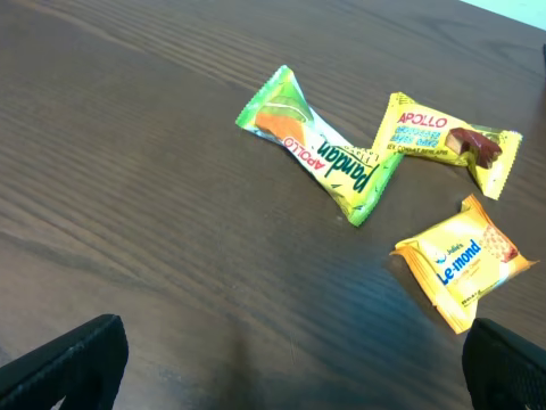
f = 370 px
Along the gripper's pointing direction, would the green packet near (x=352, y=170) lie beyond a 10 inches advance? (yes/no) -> no
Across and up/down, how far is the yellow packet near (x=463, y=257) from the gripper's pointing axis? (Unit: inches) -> right 4.0 inches; down 2.0 inches
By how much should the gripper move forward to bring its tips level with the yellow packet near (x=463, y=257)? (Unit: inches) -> 4.4 inches
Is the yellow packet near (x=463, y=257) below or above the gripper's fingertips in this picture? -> above
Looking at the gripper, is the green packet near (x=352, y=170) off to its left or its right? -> right
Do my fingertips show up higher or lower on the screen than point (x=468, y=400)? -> higher
